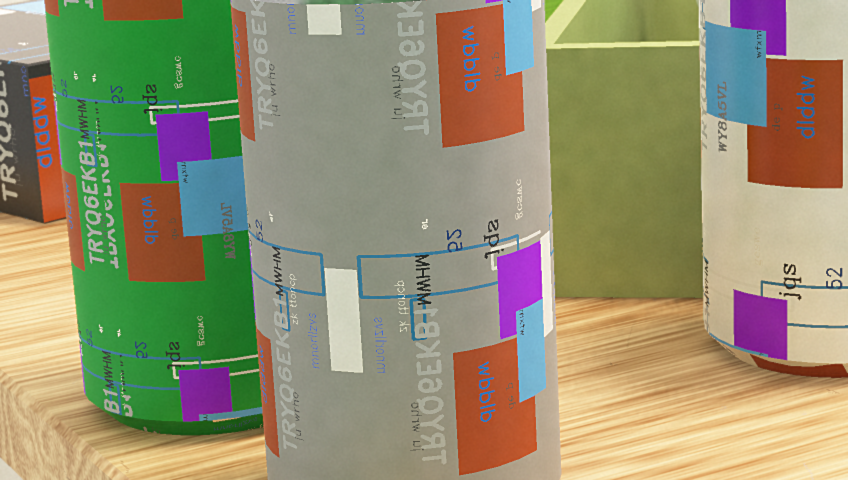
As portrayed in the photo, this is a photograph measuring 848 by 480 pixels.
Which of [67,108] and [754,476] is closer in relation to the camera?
[754,476]

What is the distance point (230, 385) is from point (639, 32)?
0.415 m

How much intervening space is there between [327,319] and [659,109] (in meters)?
0.192

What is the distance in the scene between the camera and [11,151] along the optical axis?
70.7cm

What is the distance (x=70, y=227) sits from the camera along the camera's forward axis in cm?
48.9

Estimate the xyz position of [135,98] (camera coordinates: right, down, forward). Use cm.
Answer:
(-6.8, -3.3, 46.1)

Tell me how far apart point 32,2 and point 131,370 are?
398 millimetres

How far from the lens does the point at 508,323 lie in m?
0.406

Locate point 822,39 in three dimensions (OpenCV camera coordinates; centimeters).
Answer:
(9.7, -4.9, 47.7)

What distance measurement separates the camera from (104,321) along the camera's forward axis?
483 millimetres

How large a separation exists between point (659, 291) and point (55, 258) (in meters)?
0.211

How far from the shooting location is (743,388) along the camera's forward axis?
501 millimetres

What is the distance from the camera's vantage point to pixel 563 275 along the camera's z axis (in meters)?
0.582

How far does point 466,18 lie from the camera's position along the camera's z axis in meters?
0.386

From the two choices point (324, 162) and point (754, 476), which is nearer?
point (324, 162)

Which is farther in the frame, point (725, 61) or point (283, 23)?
point (725, 61)

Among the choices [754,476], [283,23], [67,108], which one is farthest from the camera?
[67,108]

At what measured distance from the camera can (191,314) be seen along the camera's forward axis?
474 mm

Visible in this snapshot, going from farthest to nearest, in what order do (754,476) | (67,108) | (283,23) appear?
(67,108) → (754,476) → (283,23)

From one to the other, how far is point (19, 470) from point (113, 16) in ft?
0.487

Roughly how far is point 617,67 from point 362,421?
19.3 cm

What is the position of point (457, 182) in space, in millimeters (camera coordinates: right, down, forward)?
(7, -12, 393)

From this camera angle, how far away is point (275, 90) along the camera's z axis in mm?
395
